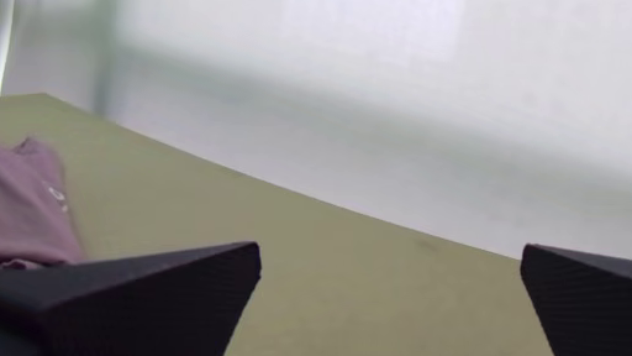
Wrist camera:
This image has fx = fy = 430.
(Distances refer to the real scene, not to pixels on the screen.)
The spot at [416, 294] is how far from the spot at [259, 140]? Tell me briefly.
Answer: approx 421mm
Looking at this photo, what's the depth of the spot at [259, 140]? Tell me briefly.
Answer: 728mm from the camera.
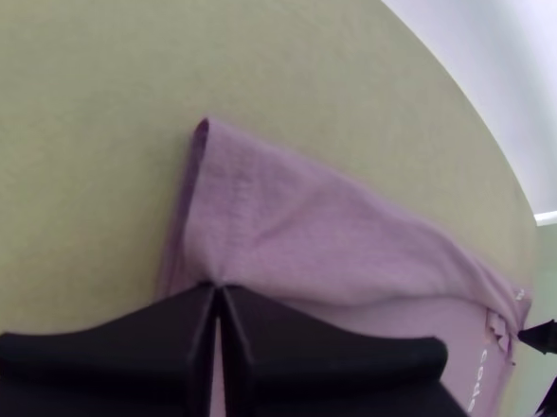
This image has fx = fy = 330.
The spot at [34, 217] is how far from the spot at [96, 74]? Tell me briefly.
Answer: approx 73mm
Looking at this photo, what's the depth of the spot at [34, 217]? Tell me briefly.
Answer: 105mm from the camera.
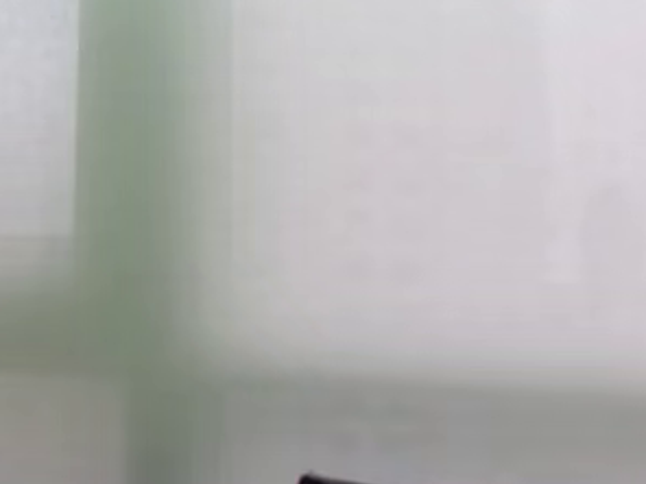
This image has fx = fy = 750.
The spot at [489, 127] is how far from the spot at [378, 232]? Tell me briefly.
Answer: approx 138mm
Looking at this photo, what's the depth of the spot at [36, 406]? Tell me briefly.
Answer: 598mm from the camera.
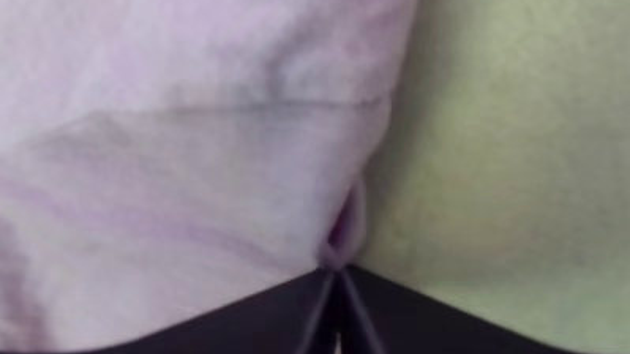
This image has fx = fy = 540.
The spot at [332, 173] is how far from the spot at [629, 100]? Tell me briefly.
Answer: approx 57mm
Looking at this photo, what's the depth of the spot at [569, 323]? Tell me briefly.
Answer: 108mm from the camera.
